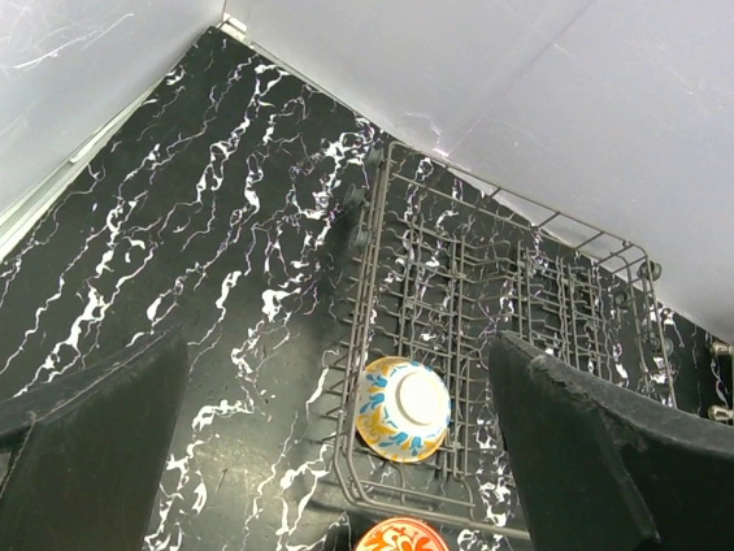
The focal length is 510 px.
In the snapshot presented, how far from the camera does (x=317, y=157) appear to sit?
706mm

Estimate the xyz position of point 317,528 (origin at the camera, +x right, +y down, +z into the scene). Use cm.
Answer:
(-5.0, 25.6, 50.9)

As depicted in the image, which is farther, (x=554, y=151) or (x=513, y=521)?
(x=554, y=151)

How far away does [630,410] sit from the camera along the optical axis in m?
0.088

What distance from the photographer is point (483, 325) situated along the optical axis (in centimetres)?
71.1

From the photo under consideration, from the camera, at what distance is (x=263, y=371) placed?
55.1 cm

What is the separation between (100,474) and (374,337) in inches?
21.23

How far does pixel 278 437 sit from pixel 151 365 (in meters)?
0.439

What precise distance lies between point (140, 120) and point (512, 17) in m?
0.473

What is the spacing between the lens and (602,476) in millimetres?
85

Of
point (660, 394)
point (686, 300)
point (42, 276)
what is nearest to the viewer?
point (42, 276)

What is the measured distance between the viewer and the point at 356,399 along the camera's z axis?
47.9 centimetres

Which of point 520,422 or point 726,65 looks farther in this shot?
point 726,65

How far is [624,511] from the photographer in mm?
79

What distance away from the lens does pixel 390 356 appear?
60.6 cm

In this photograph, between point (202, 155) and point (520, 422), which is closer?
point (520, 422)

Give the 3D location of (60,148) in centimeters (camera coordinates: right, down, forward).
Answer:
(-33.9, -14.0, 54.2)

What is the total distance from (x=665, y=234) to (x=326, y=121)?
54.3 cm

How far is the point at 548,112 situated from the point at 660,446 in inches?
28.00

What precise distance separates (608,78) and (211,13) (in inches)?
21.49

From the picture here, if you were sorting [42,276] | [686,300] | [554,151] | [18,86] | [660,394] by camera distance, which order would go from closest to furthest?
[18,86], [42,276], [554,151], [660,394], [686,300]

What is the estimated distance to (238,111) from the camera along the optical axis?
68.0 centimetres

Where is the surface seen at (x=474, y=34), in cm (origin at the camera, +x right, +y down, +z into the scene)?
(13.8, -31.0, 65.7)
